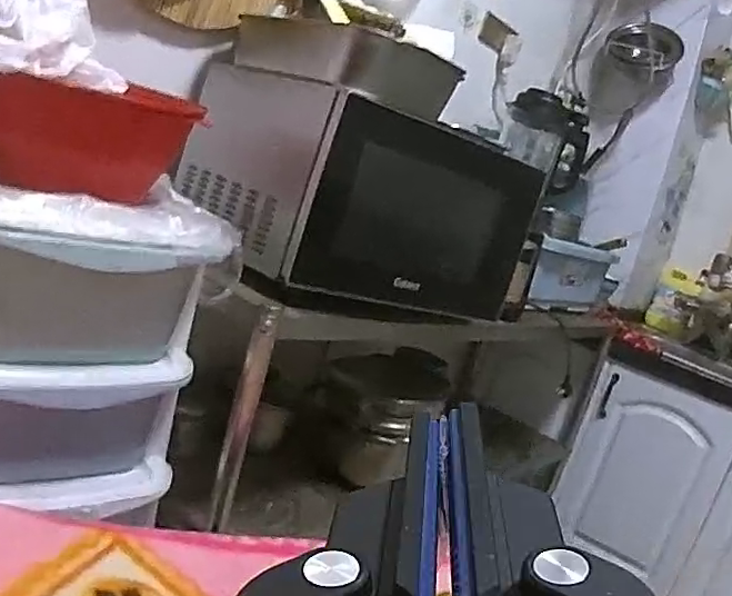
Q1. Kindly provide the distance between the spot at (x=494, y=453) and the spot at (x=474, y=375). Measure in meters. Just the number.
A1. 0.41

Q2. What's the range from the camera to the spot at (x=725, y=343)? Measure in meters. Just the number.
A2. 1.89

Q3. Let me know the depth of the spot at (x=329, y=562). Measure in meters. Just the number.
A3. 0.08

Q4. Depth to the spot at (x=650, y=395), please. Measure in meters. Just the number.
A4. 1.67

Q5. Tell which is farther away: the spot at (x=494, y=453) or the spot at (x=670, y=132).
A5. spot at (x=670, y=132)

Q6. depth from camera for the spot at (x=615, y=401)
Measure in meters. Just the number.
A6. 1.74

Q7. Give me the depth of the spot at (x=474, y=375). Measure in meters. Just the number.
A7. 2.01

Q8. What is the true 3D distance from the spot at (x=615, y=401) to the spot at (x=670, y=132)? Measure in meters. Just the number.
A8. 0.86

